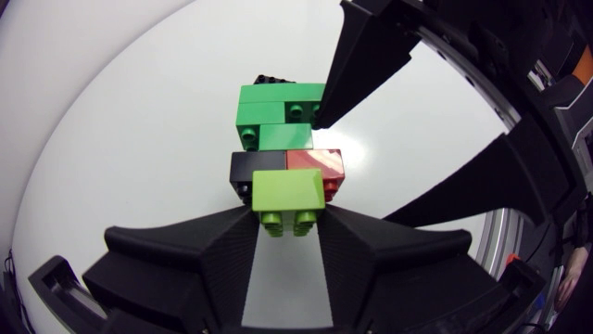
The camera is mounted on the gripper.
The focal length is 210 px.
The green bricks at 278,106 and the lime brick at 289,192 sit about 6.6 centimetres from each other.
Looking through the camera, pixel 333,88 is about 11.5 centimetres away.
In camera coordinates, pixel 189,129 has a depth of 27.3 centimetres.
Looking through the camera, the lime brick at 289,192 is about 9.1 centimetres away.
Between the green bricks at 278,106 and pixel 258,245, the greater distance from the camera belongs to pixel 258,245.
